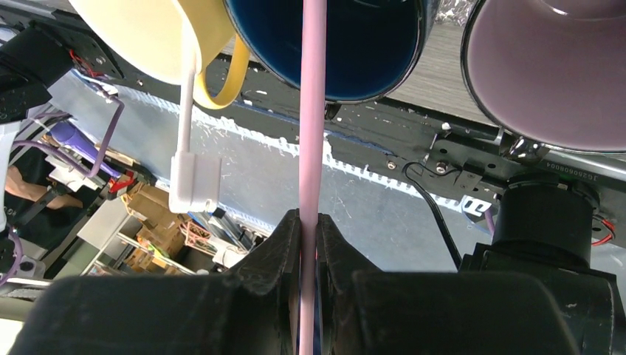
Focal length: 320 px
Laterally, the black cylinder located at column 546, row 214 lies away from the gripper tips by 173 mm right.
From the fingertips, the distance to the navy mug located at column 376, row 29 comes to 111 mm.
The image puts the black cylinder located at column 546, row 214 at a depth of 232 mm.
